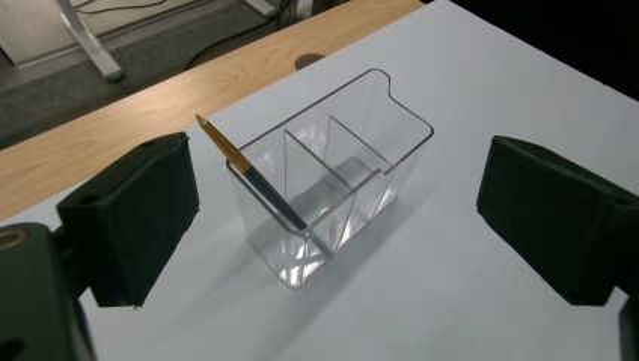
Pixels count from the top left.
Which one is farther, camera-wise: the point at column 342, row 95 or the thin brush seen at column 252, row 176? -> The point at column 342, row 95 is farther.
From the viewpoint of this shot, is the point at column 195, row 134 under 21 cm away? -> no
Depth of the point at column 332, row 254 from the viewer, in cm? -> It's 25.3 cm away.
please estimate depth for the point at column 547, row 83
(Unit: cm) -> The camera is 39.5 cm from the point at column 547, row 83.
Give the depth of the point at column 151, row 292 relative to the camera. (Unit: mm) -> Its depth is about 231 mm.
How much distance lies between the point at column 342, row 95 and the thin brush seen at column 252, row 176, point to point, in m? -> Roughly 0.085 m.
